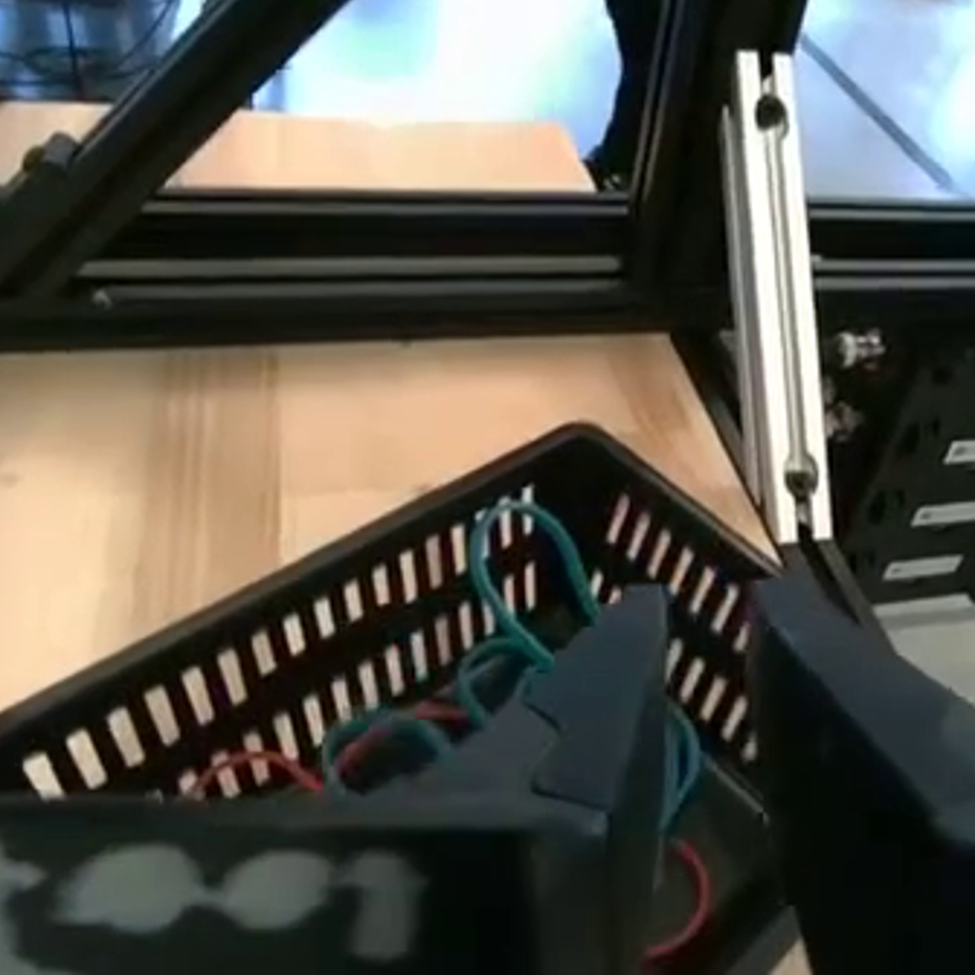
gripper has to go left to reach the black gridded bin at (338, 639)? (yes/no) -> yes
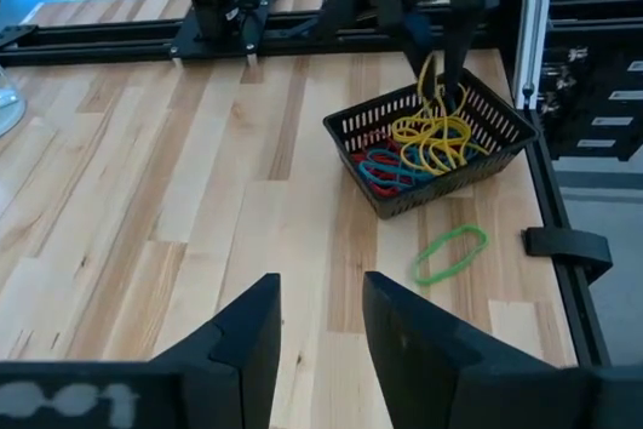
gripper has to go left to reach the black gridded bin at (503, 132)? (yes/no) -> no
